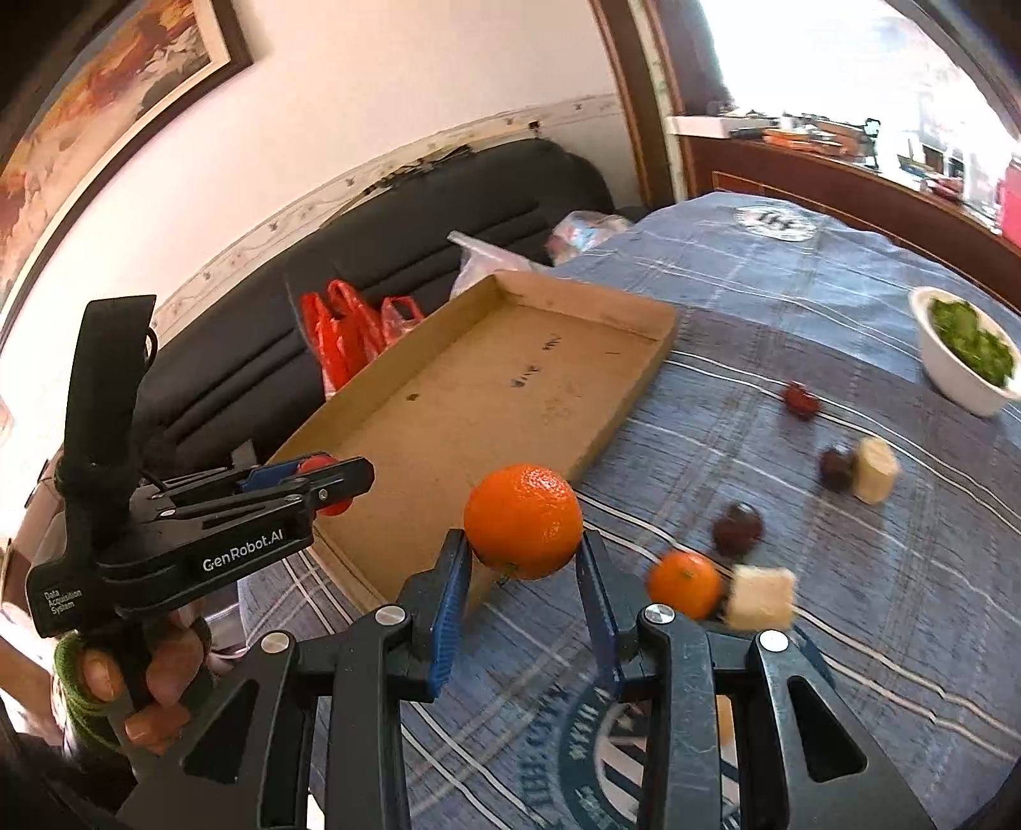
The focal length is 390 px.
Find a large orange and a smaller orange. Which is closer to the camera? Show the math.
Large orange: at (523, 520), depth ≈ 10.6 cm
Smaller orange: at (685, 583), depth ≈ 15.7 cm
Compare the depths: 10.6 < 15.7
Closer to the camera: large orange
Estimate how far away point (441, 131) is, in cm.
101.6
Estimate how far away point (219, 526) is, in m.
0.096
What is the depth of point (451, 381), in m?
0.336
